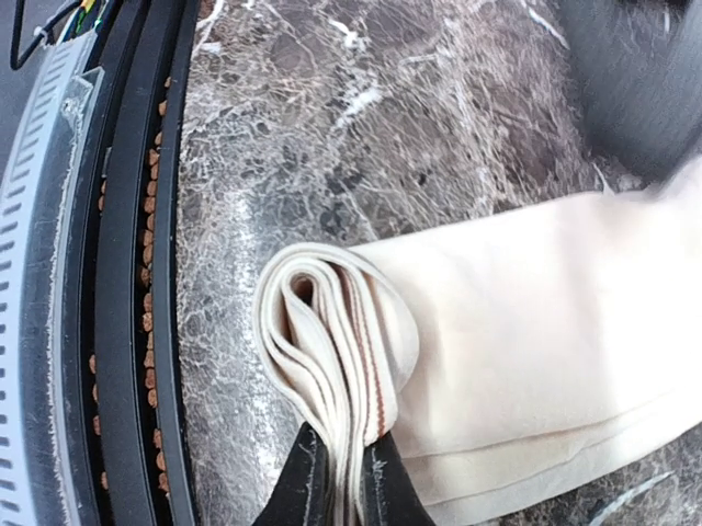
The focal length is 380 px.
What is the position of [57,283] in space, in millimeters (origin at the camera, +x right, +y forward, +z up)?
(-125, 133, -9)

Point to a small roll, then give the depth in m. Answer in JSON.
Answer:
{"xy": [329, 329], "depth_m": 0.086}

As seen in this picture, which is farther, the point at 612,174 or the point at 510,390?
the point at 612,174

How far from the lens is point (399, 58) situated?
156mm

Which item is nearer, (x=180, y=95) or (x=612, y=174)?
(x=612, y=174)

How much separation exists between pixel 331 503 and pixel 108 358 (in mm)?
108

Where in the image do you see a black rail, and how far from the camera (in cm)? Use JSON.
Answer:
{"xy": [121, 329], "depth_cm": 12.8}

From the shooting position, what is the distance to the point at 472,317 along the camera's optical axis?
113 millimetres

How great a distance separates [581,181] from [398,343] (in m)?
0.111

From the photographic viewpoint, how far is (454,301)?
0.115 m

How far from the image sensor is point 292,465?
7.1 centimetres

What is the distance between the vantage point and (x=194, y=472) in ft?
0.362

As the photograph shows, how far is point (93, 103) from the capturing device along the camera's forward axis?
0.165 meters

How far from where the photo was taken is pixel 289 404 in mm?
116

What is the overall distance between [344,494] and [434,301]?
0.216ft

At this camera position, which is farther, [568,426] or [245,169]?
[245,169]

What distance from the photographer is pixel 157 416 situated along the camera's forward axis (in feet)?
0.400

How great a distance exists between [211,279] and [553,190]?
136 mm

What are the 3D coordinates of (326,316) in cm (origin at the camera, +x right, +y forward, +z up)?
(-0.3, 8.7, -1.2)
